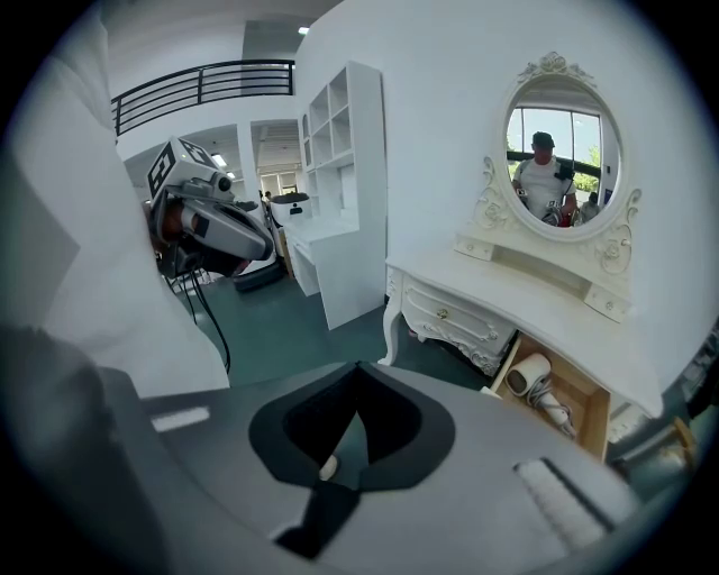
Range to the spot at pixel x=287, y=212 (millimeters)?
About 2035 mm
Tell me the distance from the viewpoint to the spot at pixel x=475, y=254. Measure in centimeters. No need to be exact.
About 61 cm
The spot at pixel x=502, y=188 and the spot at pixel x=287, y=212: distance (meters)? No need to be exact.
About 2.24 m
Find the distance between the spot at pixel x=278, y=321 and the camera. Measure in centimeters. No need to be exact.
About 152 cm
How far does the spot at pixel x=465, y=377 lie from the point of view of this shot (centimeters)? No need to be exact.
About 91 cm
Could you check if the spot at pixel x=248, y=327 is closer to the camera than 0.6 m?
Nope
